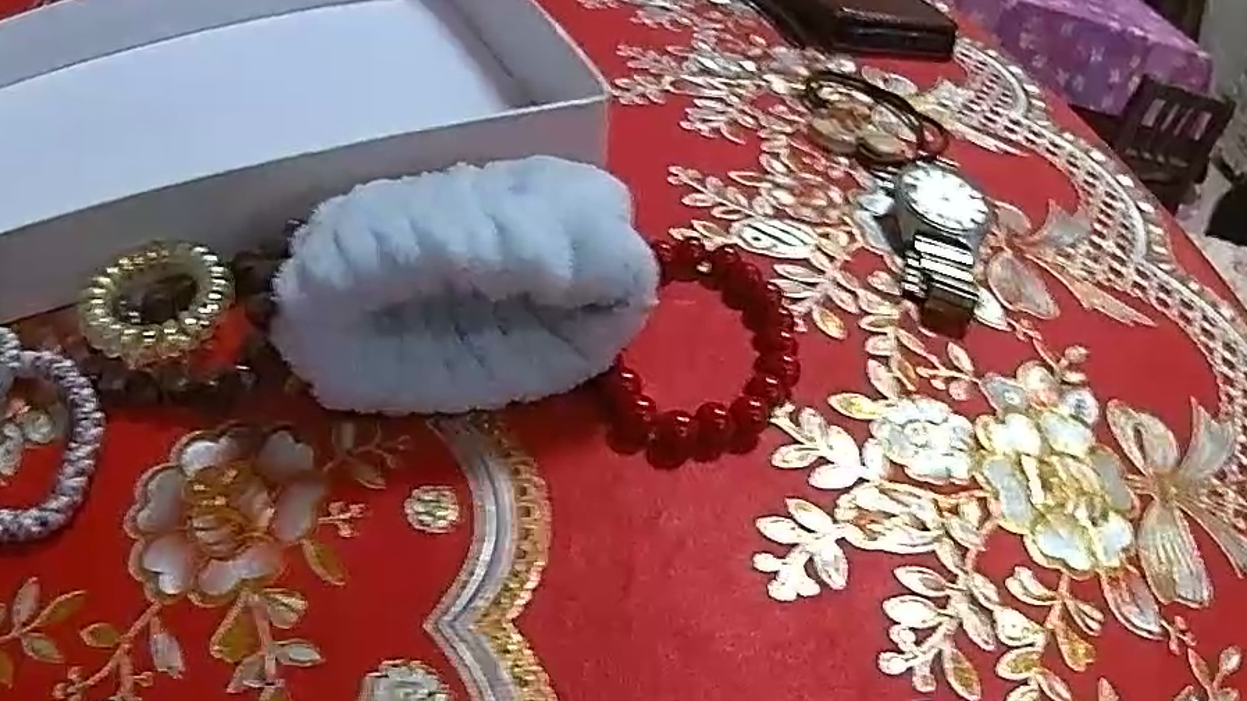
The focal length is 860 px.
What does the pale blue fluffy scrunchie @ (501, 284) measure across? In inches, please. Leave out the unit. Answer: 2.1
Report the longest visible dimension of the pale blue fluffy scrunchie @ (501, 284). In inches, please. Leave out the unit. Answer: 3.1
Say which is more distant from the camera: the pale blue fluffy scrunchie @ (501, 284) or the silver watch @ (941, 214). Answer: silver watch
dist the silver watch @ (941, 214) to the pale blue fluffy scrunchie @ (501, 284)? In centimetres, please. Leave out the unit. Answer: 15.9
